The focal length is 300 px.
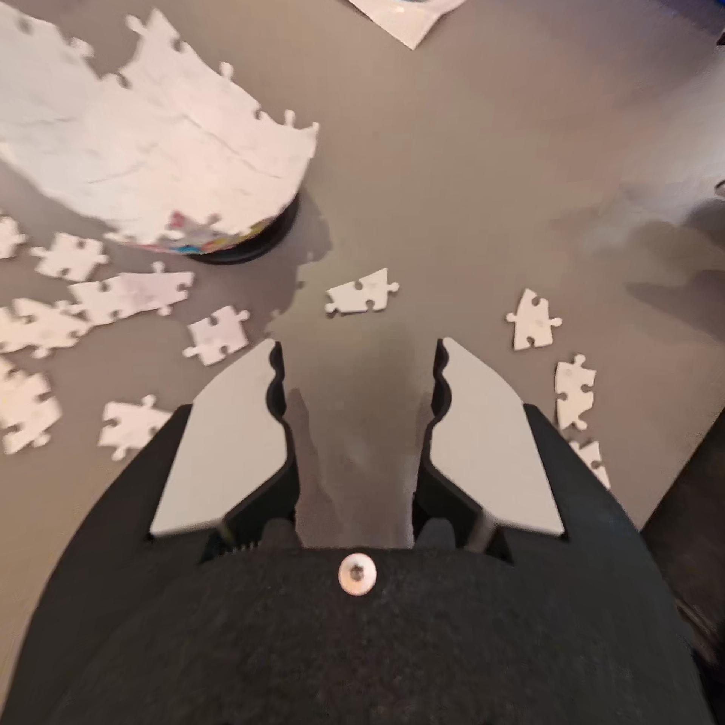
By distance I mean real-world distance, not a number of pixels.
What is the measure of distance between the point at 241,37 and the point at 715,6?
37.1 cm

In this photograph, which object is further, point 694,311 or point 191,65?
point 694,311

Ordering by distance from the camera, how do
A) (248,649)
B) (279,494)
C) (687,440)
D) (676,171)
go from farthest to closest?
1. (676,171)
2. (687,440)
3. (279,494)
4. (248,649)

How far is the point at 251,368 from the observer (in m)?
0.10

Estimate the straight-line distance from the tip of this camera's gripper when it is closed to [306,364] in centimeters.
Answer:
5.2

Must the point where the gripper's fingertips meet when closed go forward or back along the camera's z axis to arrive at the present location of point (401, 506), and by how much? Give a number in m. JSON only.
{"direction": "forward", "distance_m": 0.029}

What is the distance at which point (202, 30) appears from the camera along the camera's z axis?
8.50 inches

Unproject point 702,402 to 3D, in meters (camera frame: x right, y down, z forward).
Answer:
(0.213, 0.025, 0.191)

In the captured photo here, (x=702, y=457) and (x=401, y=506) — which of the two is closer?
(x=401, y=506)

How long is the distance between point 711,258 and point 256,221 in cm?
29.3

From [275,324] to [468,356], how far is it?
0.12m

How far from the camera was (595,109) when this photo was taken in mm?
221

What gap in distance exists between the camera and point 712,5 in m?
0.24

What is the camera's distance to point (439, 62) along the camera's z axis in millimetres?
221

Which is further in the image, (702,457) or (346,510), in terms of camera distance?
(702,457)

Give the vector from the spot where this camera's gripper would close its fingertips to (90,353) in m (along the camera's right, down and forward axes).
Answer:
(-0.157, 0.004, 0.034)

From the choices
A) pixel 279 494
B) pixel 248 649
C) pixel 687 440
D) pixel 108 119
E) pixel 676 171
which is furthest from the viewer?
pixel 676 171

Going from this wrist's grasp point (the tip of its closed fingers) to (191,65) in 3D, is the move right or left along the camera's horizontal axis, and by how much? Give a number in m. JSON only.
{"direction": "left", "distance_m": 0.094}

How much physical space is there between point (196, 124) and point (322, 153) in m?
0.08

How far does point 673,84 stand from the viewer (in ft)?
0.75

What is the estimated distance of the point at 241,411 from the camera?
0.09m

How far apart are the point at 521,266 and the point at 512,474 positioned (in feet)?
0.57

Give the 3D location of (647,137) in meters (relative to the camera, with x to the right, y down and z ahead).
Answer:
(0.205, -0.162, 0.219)

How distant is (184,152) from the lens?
0.609ft

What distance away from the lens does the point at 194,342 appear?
0.596ft

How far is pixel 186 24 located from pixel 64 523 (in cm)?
33.2

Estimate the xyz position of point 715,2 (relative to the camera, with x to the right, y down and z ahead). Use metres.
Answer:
(0.281, -0.287, 0.242)
